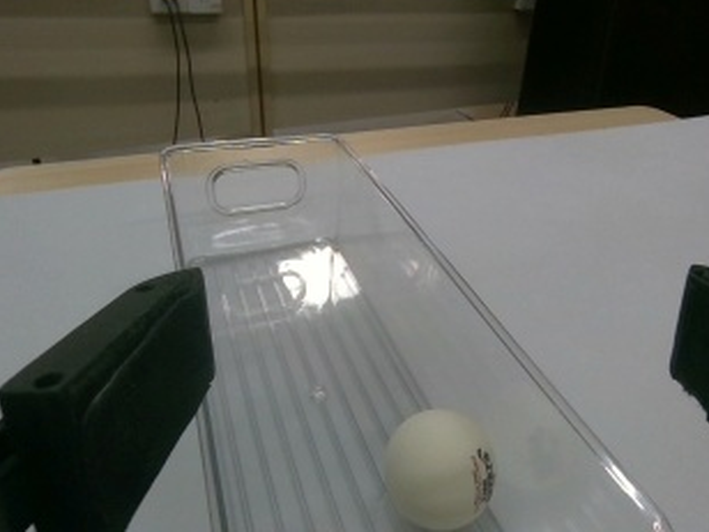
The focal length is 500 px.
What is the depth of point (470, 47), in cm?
170.3
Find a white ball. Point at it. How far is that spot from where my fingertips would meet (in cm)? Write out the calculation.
Where the fingertips would meet: pixel (434, 289), depth ≈ 11.4 cm
White ball: pixel (440, 473), depth ≈ 16.8 cm
Forward = object depth − fingertip depth = 16.8 − 11.4 = 5.4 cm
Right of the fingertips ≈ 0.7 cm
Down from the fingertips ≈ 6.6 cm
Total distance = √(forward² + right² + down²) = √(5.4² + 0.7² + 6.6²) = 8.6 cm
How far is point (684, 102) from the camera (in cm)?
111.2
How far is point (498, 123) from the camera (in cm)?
60.7
